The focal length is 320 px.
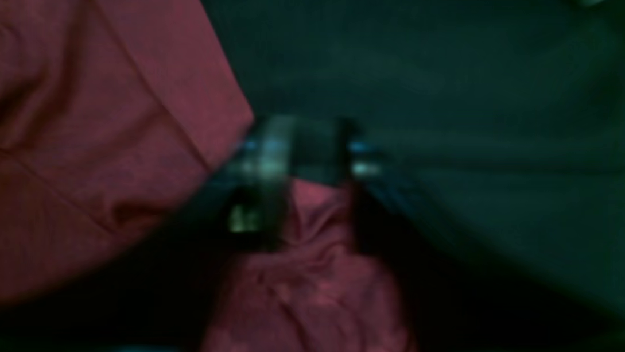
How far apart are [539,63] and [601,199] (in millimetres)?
94

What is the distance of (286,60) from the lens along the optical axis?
161 mm

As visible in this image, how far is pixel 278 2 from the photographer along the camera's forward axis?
0.170 meters

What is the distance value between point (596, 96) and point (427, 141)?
0.384 feet

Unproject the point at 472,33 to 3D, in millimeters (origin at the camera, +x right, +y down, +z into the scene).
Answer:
(95, -85, 183)

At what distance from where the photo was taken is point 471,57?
184 millimetres

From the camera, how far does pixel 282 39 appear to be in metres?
0.169

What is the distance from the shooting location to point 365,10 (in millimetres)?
176

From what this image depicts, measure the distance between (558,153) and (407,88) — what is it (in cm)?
10.4

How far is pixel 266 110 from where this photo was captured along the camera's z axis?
5.81 inches

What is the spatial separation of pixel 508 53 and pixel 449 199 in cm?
9.7

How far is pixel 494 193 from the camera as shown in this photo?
18.8 centimetres

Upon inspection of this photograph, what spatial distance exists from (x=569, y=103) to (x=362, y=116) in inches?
5.50

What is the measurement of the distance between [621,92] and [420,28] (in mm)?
138

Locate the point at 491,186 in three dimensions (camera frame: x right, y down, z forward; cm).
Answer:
(10.6, 0.6, 18.8)

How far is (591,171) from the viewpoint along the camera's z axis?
196 mm

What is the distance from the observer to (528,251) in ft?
0.625

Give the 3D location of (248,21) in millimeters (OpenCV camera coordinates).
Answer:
(-34, -82, 164)
